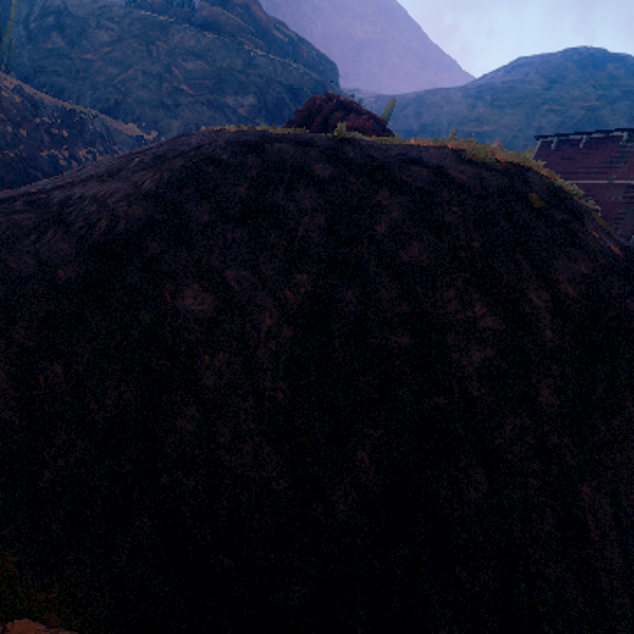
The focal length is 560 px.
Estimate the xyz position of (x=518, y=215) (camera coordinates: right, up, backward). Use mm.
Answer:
(3457, 1695, -11212)

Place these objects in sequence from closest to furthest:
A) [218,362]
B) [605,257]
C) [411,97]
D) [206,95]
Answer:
[218,362], [605,257], [206,95], [411,97]

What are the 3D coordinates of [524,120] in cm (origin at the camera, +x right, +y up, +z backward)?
(2024, 1935, -6594)

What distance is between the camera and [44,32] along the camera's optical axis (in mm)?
52175

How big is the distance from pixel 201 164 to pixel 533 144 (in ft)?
184

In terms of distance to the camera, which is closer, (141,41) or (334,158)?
(334,158)

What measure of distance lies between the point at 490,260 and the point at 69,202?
9503 millimetres

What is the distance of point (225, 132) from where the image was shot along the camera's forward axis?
57.7 feet

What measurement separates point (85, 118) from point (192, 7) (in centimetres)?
2860

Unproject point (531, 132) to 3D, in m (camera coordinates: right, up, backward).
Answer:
(20.49, 17.68, -64.36)

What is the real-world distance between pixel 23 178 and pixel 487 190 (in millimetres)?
23829

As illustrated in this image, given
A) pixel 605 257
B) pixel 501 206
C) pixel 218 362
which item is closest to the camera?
pixel 218 362

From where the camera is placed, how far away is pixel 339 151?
13.7 metres

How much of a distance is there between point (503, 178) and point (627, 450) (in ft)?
18.9

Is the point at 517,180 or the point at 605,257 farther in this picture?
the point at 517,180

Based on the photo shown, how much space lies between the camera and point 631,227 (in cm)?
2547

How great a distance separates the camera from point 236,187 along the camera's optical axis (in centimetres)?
1266

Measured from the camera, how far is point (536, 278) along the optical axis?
10261 millimetres

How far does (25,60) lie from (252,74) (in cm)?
2022

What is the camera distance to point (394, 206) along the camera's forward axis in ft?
38.2

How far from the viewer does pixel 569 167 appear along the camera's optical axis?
29570mm

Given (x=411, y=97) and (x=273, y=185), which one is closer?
(x=273, y=185)

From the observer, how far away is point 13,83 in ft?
107
